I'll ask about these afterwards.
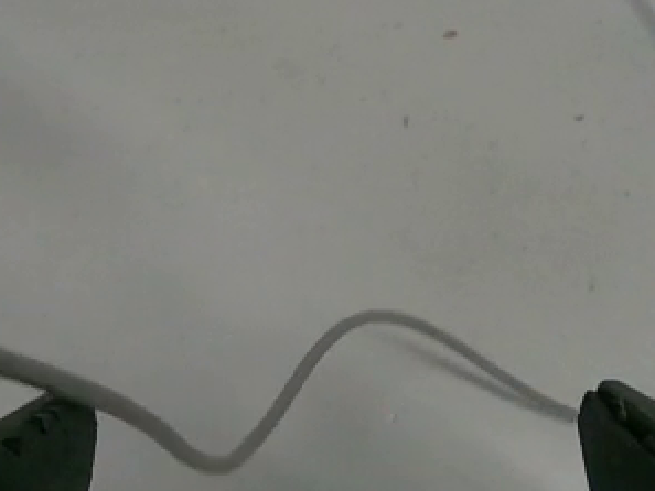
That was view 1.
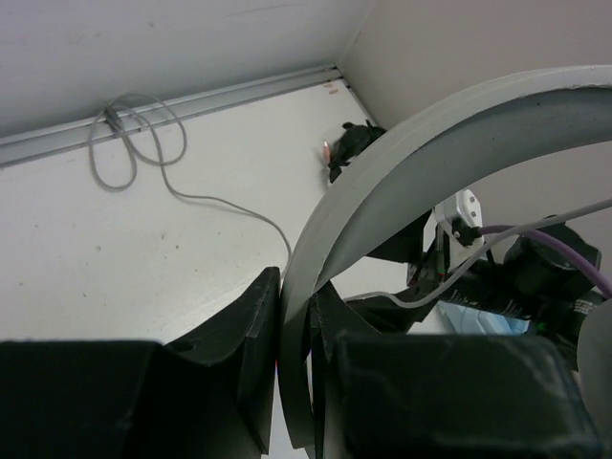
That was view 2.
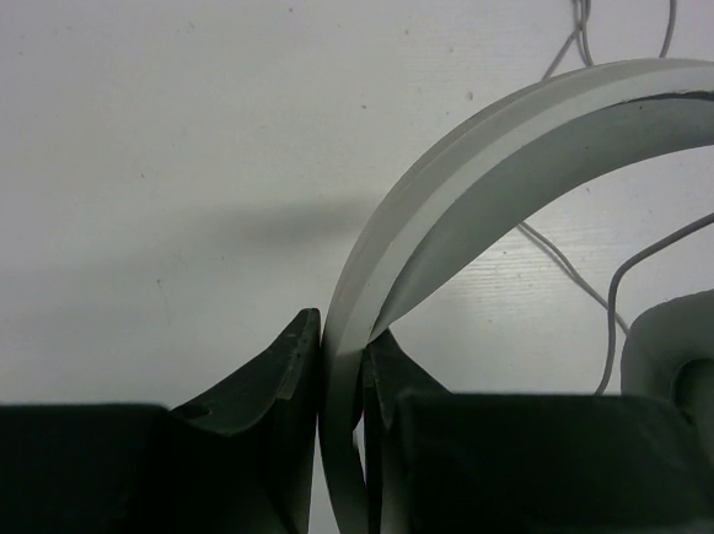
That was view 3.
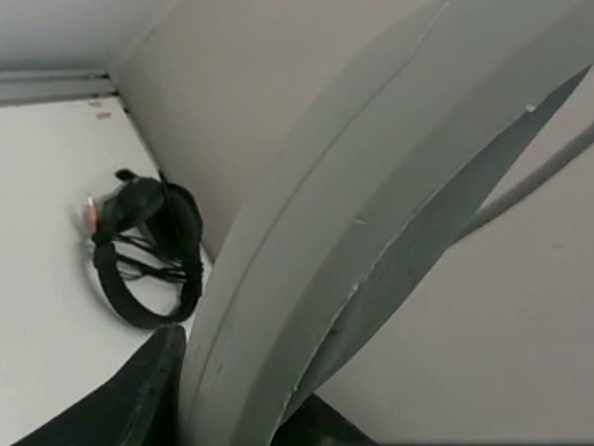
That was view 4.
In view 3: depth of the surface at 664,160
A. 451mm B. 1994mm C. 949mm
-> A
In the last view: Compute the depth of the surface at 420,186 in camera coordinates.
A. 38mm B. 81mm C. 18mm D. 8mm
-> B
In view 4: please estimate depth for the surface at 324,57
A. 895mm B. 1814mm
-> A
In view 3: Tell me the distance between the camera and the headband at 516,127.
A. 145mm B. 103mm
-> B
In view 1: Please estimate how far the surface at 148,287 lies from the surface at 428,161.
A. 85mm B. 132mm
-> B
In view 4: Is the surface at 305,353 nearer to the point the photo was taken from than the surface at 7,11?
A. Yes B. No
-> A
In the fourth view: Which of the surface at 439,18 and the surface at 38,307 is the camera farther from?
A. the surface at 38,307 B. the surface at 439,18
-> A
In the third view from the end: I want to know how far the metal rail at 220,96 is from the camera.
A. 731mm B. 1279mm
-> A
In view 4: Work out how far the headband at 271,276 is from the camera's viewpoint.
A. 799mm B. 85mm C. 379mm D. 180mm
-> B
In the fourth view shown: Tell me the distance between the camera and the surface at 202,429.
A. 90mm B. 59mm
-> A
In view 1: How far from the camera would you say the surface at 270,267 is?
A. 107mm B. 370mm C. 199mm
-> B
